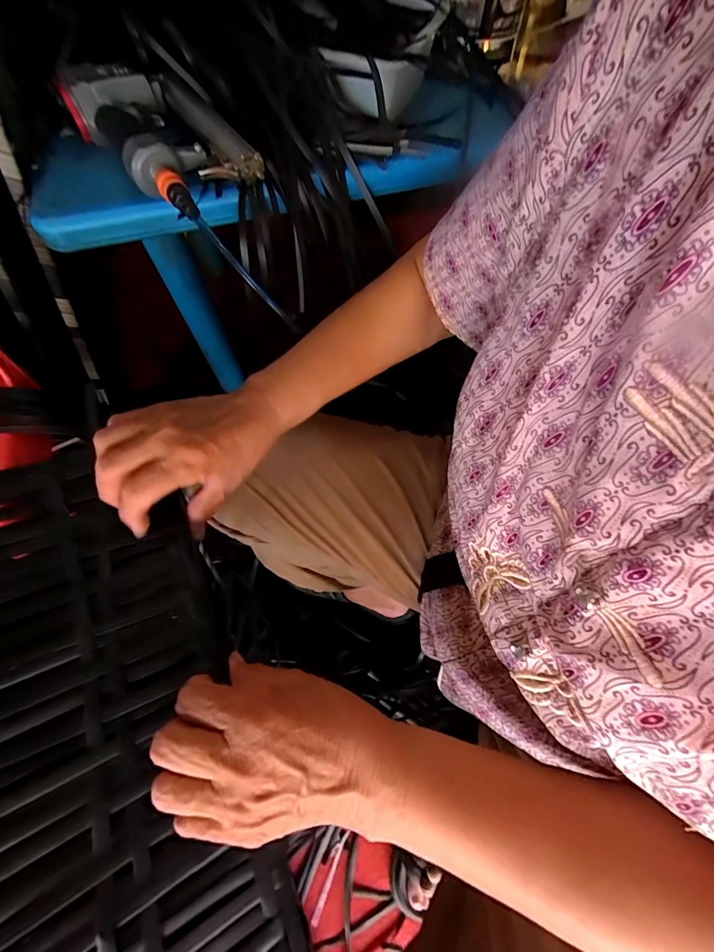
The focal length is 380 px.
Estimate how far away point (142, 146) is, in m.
0.423
